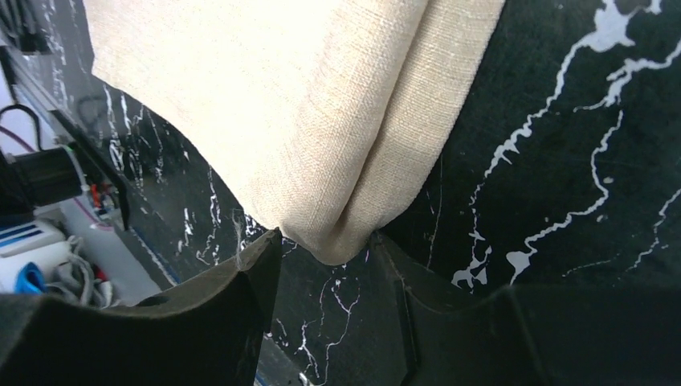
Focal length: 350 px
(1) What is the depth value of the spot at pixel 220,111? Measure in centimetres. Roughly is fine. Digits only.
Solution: 19
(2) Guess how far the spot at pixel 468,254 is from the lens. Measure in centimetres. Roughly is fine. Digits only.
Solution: 13
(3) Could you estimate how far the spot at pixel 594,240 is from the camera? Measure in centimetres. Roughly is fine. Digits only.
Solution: 10
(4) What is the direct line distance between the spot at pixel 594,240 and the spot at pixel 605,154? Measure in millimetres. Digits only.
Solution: 25
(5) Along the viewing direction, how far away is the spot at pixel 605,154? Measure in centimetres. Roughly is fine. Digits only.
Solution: 9
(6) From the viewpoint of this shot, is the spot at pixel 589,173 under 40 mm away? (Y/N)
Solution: N
